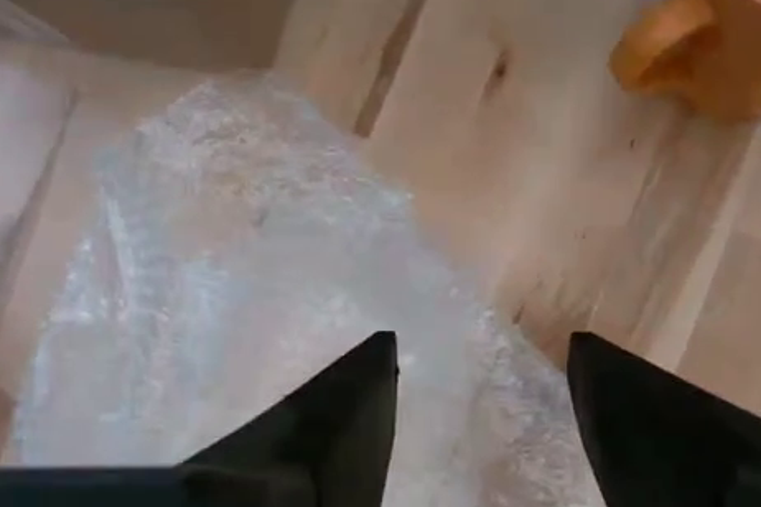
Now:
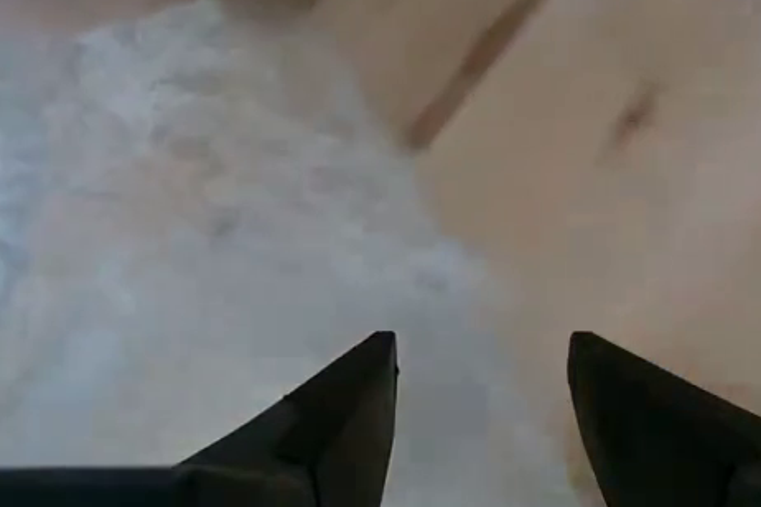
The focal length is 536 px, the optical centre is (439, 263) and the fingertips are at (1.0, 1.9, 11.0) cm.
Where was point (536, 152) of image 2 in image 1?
[440, 115]
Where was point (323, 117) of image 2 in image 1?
[300, 135]
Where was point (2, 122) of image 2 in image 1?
[113, 194]
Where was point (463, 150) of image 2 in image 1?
[392, 129]
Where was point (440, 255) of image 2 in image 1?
[394, 202]
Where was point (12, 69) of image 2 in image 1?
[107, 161]
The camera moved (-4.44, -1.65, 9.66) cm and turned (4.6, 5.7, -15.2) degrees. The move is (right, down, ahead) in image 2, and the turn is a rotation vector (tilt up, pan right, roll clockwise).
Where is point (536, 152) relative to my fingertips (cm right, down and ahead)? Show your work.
Match in image 1: (440, 115)
Lens distortion: small
With the camera's turn undone = (440, 115) rotated by (-4.6, -5.7, 15.2) degrees = (420, 158)
Shift in x = 420 - 536 = -116 px
Pixels from centre = 420 - 439 = -19 px
Depth = (focal length · move right - pixels from centre · move ahead) / shift = (536 · (-4.44) - (-19) · 9.66) / (-116) = (-2379.84 - (-183.54)) / (-116) = -2196.3 / (-116) = 18.9 cm
Right of the camera = (x - centre x) · depth / focal length = (536 - 439) · 18.9 / 536 = 3.4 cm
Down from the camera = (y - centre y) · depth / focal length = (152 - 263) · 18.9 / 536 = -3.9 cm
From the fingertips = (right, down, depth) - fingertips = (3.4, -3.9, 18.9) - (1.0, 1.9, 11.0) = (2.4, -5.8, 7.9) cm
Between the fingers? no
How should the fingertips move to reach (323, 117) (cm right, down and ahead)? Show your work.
Match in image 1: (300, 135)
Lens distortion: small
With the camera's turn undone = (300, 135) rotated by (-4.6, -5.7, 15.2) degrees = (279, 137)
Shift in x = 279 - 323 = -44 px
Pixels from centre = 279 - 439 = -160 px
Depth = (focal length · move right - pixels from centre · move ahead) / shift = (536 · (-4.44) - (-160) · 9.66) / (-44) = (-2379.84 - (-1545.6)) / (-44) = -834.24 / (-44) = 19.0 cm
Right of the camera = (x - centre x) · depth / focal length = (323 - 439) · 19.0 / 536 = -4.1 cm
Down from the camera = (y - centre y) · depth / focal length = (117 - 263) · 19.0 / 536 = -5.2 cm
From the fingertips = (right, down, depth) - fingertips = (-4.1, -5.2, 19.0) - (1.0, 1.9, 11.0) = (-5.1, -7.1, 8.0) cm
Between the fingers? no
